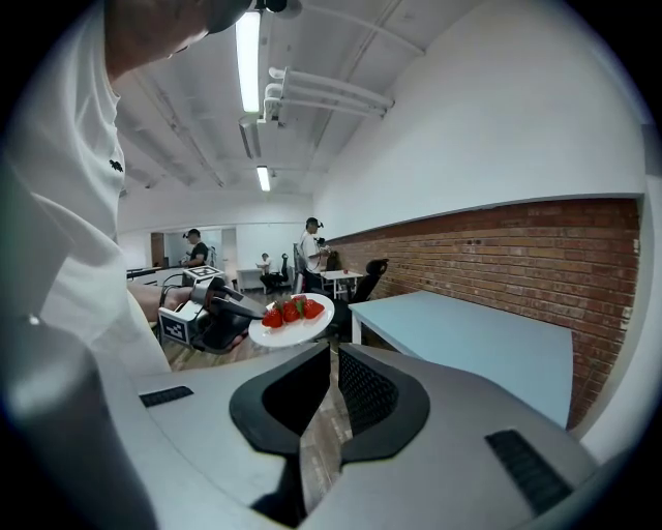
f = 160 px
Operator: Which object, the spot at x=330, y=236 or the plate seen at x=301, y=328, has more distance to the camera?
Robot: I think the spot at x=330, y=236.
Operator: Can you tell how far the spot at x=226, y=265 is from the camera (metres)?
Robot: The depth is 4.07 metres.
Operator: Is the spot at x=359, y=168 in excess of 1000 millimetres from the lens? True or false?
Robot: true
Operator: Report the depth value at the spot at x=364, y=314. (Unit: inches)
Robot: I'd say 37 inches.
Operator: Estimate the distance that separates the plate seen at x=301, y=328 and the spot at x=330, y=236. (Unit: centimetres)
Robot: About 321 centimetres.
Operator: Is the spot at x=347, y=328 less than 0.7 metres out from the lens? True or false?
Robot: false
